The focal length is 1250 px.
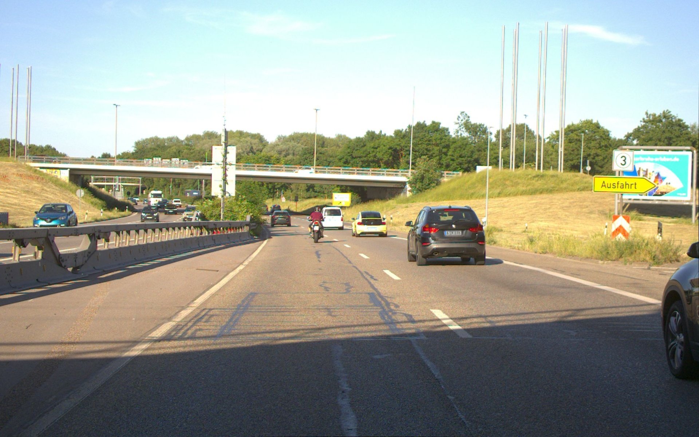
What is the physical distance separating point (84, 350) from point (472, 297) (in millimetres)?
9672

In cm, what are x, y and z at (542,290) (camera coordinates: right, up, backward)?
(356, -138, -2276)

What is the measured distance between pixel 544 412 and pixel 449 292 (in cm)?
1243

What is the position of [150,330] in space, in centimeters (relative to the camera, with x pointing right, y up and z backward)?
(-234, -138, -1488)

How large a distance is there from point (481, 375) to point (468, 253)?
1956 centimetres

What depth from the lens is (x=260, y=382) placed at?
10.7m

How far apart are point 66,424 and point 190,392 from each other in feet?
5.52

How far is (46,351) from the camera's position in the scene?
1230 cm

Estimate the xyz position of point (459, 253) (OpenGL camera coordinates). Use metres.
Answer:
(2.77, -0.96, -30.67)

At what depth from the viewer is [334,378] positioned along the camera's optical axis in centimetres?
1102

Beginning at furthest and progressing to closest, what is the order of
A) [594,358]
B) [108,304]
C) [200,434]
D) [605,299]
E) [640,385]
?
1. [605,299]
2. [108,304]
3. [594,358]
4. [640,385]
5. [200,434]

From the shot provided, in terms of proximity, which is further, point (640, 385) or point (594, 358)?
point (594, 358)

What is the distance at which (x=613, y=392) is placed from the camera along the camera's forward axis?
10.3 metres

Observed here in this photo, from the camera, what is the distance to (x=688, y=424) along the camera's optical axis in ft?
28.7

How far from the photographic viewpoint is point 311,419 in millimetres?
8842

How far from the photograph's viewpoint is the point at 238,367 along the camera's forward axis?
11.6 m

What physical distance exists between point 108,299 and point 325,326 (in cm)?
430

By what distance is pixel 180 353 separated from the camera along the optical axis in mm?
12798

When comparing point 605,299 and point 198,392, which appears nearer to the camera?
point 198,392

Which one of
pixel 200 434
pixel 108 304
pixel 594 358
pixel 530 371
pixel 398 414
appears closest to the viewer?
pixel 200 434

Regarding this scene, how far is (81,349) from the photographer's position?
1269 cm

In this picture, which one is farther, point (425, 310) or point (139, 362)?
point (425, 310)

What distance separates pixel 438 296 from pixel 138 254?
34.2 feet
